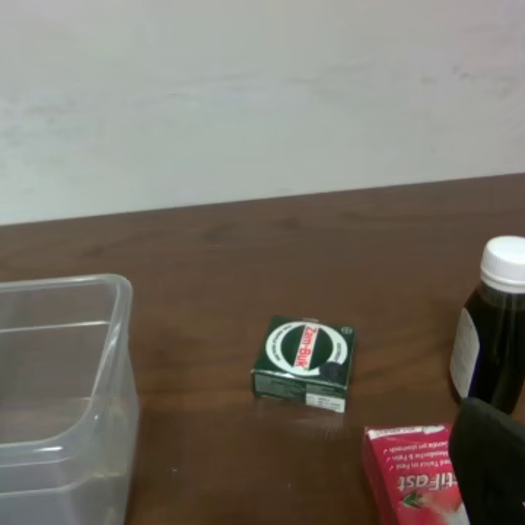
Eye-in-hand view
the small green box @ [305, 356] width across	60 millimetres.
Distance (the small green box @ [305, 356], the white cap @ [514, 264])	137 millimetres.
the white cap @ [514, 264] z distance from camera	247 millimetres.
